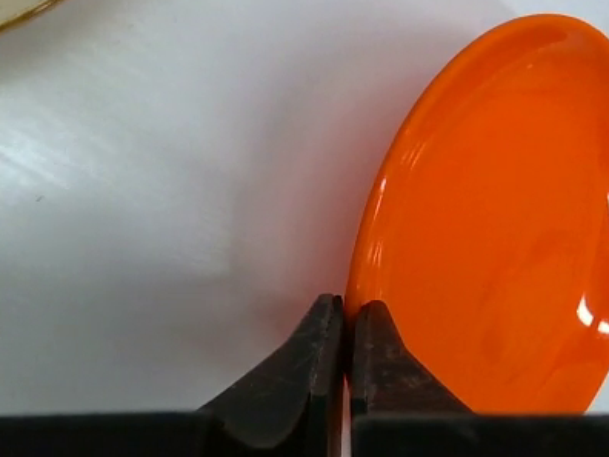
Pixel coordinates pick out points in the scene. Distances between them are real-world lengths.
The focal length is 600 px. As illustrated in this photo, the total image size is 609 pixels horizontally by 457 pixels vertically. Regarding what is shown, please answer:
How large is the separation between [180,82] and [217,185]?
29 millimetres

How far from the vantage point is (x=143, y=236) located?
0.527 feet

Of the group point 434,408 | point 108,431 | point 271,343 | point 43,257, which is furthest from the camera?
point 271,343

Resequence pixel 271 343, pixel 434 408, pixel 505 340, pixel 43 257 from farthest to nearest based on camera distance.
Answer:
1. pixel 505 340
2. pixel 271 343
3. pixel 43 257
4. pixel 434 408

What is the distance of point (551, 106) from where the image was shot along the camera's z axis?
0.607 feet

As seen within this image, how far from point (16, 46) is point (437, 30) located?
0.122 meters

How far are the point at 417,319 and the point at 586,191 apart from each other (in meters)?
0.080

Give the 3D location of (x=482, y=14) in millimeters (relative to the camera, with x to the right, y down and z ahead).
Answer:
(61, -74, 204)

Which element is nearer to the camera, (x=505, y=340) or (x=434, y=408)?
(x=434, y=408)

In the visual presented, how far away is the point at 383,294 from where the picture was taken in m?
0.170

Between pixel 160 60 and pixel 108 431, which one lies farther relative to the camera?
pixel 160 60

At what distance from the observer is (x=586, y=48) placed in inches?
6.95

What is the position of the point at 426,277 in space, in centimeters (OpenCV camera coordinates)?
(3.7, 1.5, 17.8)

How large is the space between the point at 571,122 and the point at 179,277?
0.434 ft

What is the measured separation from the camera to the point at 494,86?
174 mm

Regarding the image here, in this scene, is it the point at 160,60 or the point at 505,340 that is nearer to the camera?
the point at 160,60

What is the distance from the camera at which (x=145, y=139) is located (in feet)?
0.529

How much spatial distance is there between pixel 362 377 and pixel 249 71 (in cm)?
10.6

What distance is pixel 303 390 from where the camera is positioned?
9.1cm

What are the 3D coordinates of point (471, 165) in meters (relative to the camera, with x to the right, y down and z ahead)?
(0.051, -0.019, 0.179)

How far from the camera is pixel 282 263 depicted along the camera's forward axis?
17.5 cm

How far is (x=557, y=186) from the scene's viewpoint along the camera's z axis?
195 mm

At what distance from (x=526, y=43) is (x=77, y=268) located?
0.135 m
